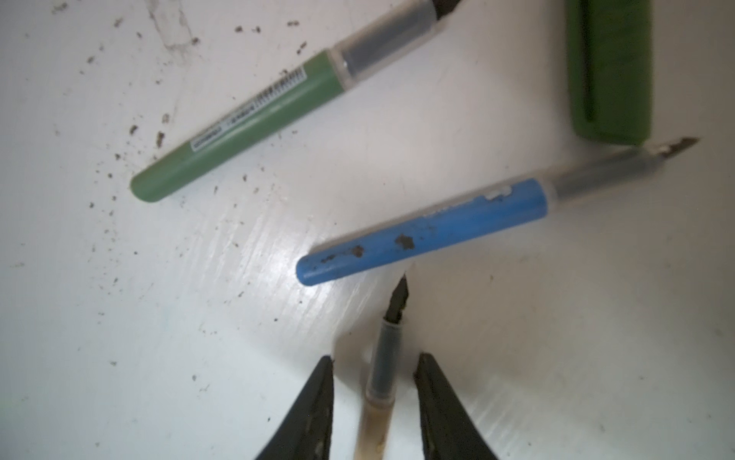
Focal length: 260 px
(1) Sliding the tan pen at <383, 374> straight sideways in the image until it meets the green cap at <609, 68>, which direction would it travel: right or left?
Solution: right
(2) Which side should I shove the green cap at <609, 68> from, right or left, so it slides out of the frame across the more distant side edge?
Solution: right
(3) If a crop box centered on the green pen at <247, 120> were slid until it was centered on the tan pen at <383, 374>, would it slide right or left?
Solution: right
